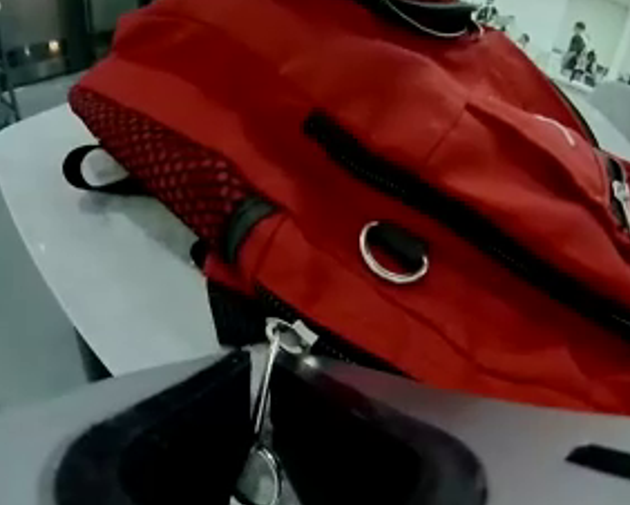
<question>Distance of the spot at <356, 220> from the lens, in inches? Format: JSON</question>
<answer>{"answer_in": 5.5}</answer>
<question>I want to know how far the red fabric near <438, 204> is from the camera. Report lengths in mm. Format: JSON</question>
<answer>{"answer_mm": 134}</answer>
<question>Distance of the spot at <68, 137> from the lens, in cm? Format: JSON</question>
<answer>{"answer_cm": 19.9}</answer>
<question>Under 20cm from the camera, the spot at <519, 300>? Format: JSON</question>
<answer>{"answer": true}</answer>
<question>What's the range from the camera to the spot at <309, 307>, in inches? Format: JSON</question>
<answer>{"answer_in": 5.0}</answer>
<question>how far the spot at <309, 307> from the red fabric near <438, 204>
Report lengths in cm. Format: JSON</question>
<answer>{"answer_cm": 6.5}</answer>
